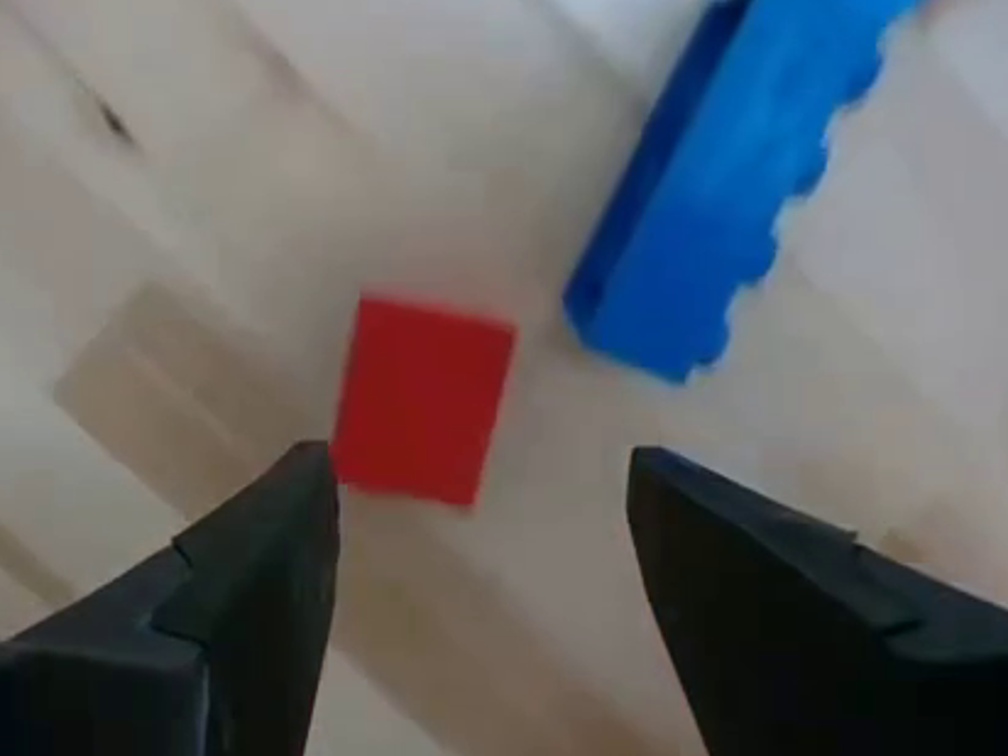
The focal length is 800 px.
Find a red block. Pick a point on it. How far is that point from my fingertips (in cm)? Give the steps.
Where the fingertips would meet: pixel (495, 476), depth: about 10.9 cm
Red block: pixel (431, 353), depth: about 15.0 cm
Forward = object depth - fingertip depth = 15.0 - 10.9 = 4.1 cm
Right of the fingertips: about -0.8 cm
Down from the fingertips: about -1.6 cm
Distance = sqrt(forward^2 + right^2 + down^2) = sqrt(4.1^2 + (-0.8)^2 + (-1.6)^2) = 4.5 cm
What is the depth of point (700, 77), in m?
0.132
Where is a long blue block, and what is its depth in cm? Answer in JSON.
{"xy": [779, 64], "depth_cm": 12.1}
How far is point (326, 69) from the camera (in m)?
0.154
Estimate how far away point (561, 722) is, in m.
0.194
